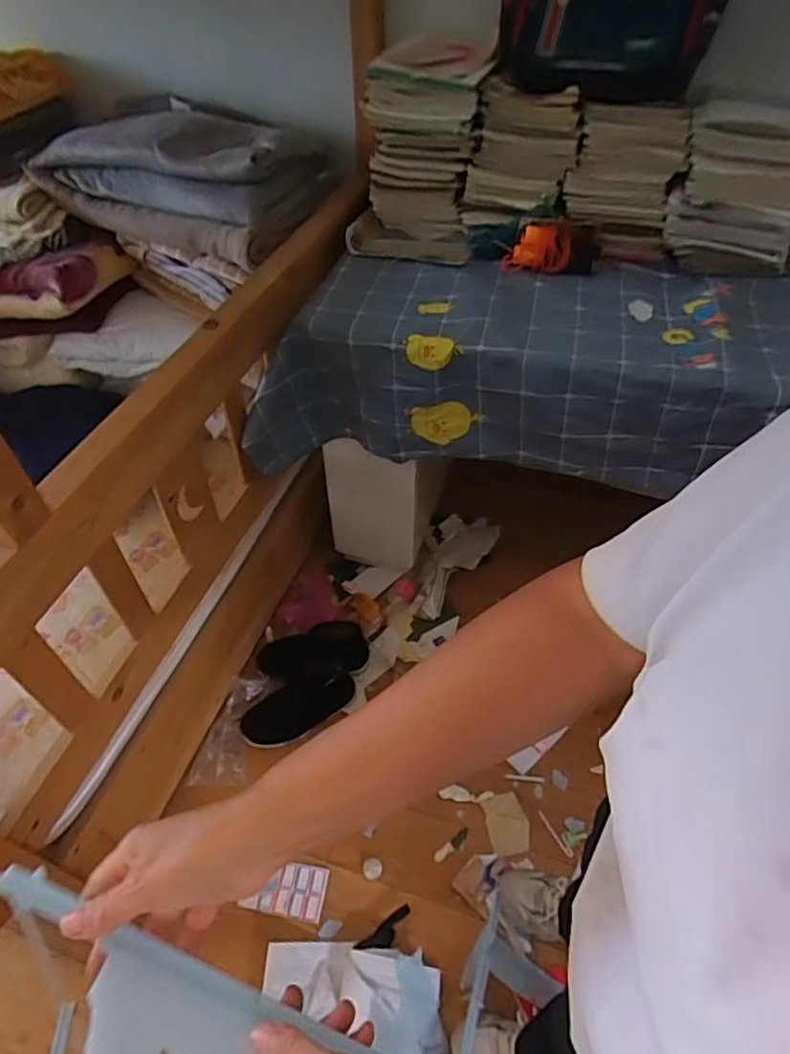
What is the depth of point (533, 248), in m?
1.217
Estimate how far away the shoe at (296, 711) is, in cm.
141.4
